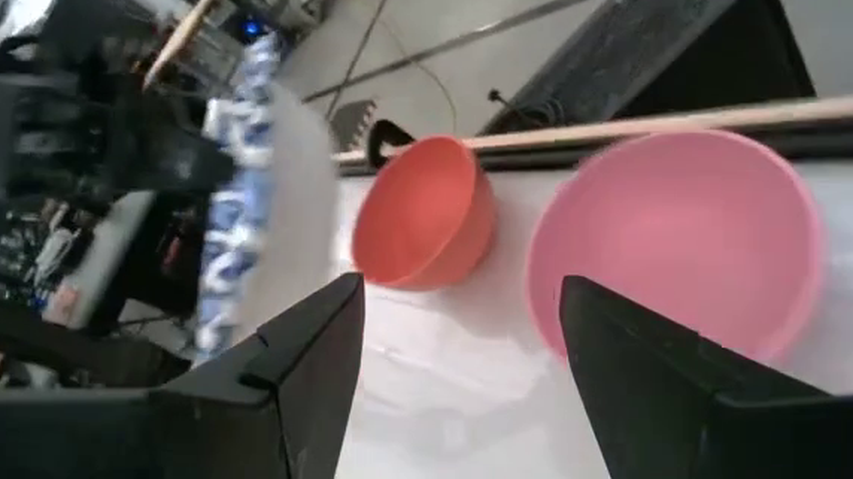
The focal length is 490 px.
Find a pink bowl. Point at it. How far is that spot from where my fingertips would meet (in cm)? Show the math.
Where the fingertips would meet: pixel (467, 302), depth ≈ 10.9 cm
Pink bowl: pixel (674, 240), depth ≈ 30.8 cm
Ahead = object depth − fingertip depth = 30.8 − 10.9 = 19.9 cm
Right of the fingertips ≈ 15.2 cm
Down from the fingertips ≈ -0.5 cm
Total distance = √(ahead² + right² + down²) = √(19.9² + 15.2² + (-0.5)²) = 25.0 cm
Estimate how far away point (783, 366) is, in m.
0.255
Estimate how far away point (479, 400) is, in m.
0.379
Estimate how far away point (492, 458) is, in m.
0.345
